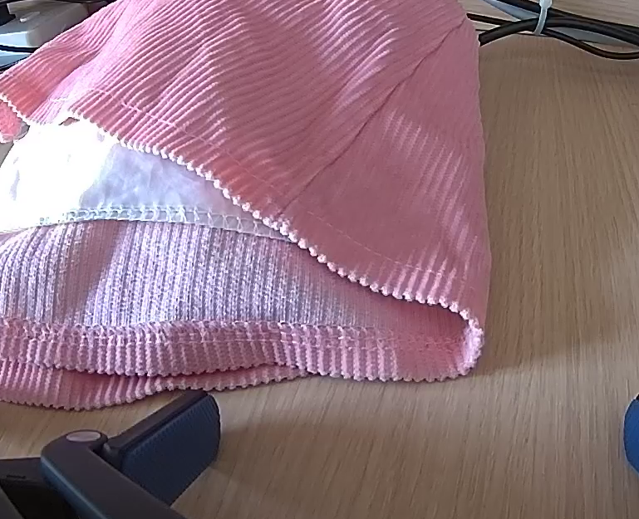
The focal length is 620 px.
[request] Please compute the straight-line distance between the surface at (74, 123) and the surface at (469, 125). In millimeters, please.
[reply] 136
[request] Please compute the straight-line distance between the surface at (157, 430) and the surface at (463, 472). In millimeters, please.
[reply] 72
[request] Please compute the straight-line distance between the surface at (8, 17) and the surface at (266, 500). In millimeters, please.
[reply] 443
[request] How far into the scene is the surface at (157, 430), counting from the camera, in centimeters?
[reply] 11.4
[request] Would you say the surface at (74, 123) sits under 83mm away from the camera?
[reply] no
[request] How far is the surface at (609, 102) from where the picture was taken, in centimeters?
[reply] 27.8
